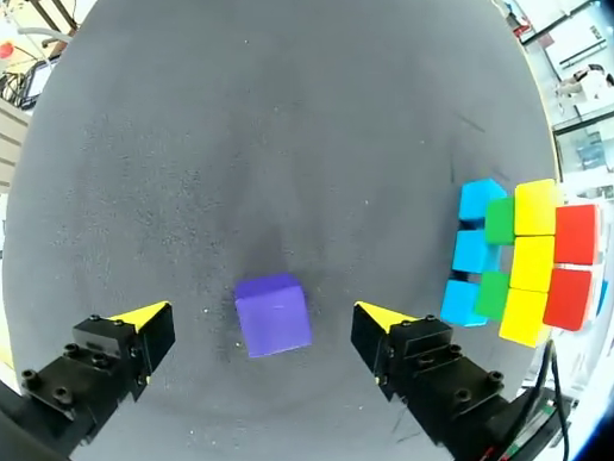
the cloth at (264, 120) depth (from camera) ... 0.13 metres
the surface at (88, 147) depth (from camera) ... 0.10 metres
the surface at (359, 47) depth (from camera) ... 0.15 metres
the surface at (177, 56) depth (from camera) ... 0.11 metres
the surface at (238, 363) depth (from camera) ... 0.13 metres
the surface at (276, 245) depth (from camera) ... 0.13 metres
